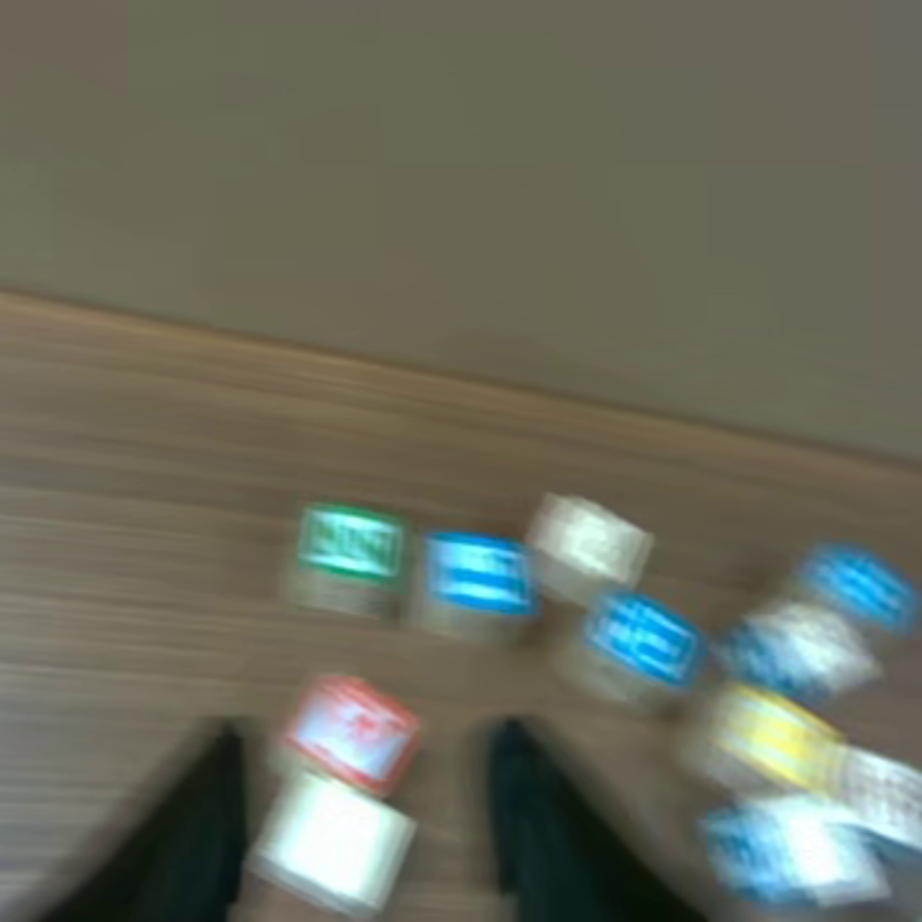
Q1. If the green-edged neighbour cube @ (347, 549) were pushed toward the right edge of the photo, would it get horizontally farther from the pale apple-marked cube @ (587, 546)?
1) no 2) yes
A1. 1

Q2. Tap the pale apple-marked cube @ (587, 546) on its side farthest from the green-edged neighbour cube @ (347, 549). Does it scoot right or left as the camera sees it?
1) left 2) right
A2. 1

